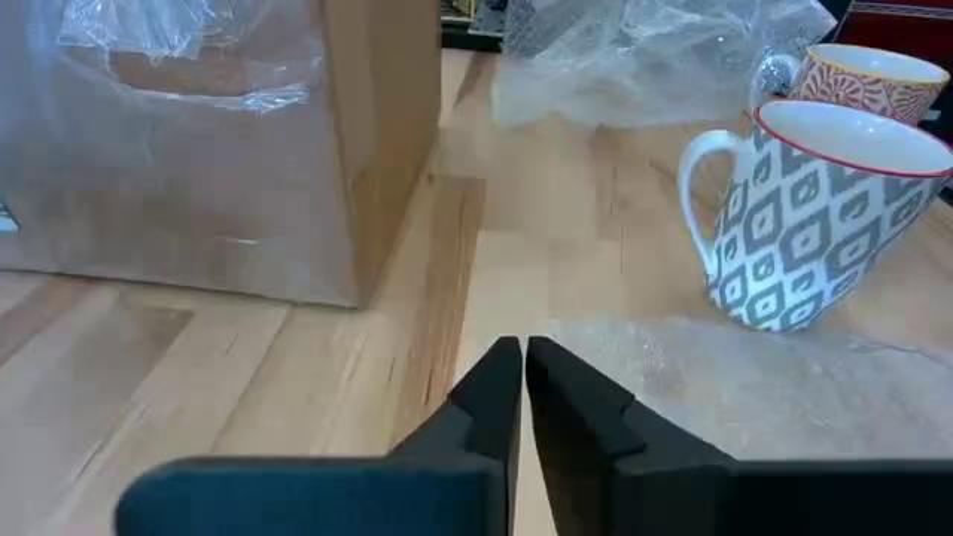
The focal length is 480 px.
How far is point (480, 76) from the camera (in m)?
0.529
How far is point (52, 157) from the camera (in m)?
0.211
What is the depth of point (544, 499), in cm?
18.8
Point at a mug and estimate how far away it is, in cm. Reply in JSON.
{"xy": [842, 171], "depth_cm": 20.0}
